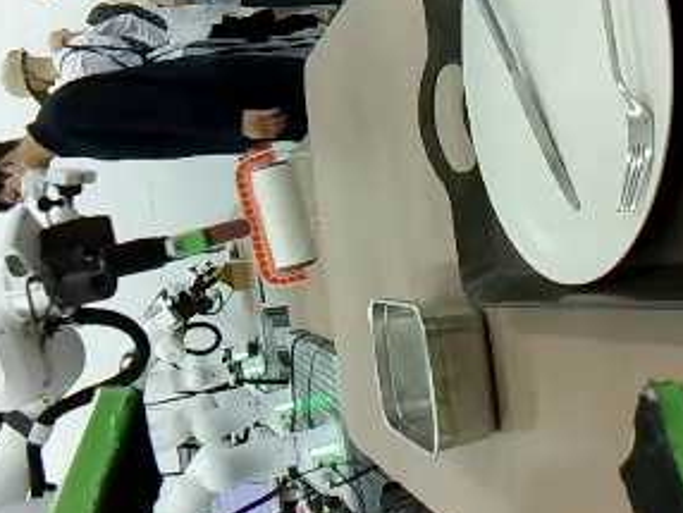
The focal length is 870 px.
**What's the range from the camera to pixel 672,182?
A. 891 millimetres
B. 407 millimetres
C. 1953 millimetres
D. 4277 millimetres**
B

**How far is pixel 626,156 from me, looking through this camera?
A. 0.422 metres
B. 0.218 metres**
A

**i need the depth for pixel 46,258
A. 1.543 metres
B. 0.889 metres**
B

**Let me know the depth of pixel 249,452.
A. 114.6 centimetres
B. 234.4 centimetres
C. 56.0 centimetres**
B

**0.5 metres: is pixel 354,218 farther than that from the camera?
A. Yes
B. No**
A

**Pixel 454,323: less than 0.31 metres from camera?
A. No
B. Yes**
A

